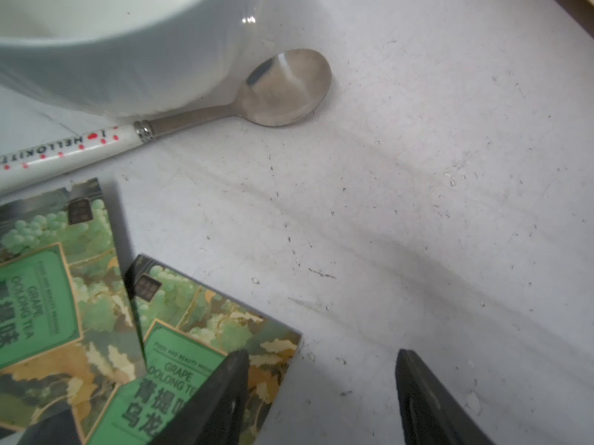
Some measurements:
After img = np.fliplr(img), which side of the Grape Oolong packet at (58,348) is the spoon at (286,87) on, left or right? left
Which side of the spoon at (286,87) is the inner side, facing the Grape Oolong packet at (58,348), in the image, left or right? left
If fog creeps into the image from the bottom edge, which of the spoon at (286,87) or the Grape Oolong packet at (58,348) is swallowed first? the Grape Oolong packet
